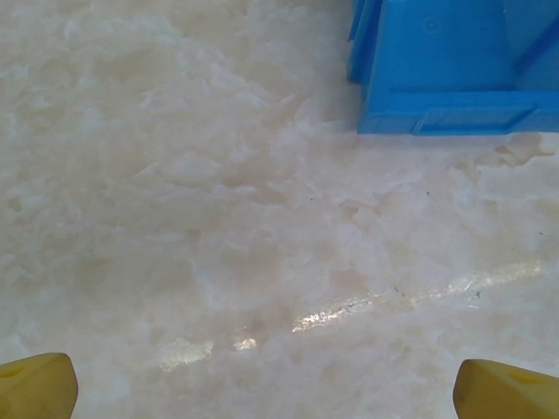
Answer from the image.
How much do the fingers need to go left or right to get in line with the bin at (x=454, y=66) in centimetres? A rough figure will do.

Maybe 16 cm right.

How far is the bin at (x=454, y=66) in front of your fingers, counting only the direction they point in centimetres? A rough figure will do.

Close to 28 cm.

Give the up/down error between the gripper's forward axis and the bin at (x=454, y=66), measured in the wrist camera view. Give it in centimetres. A rough figure will do.

It's 6 cm up.

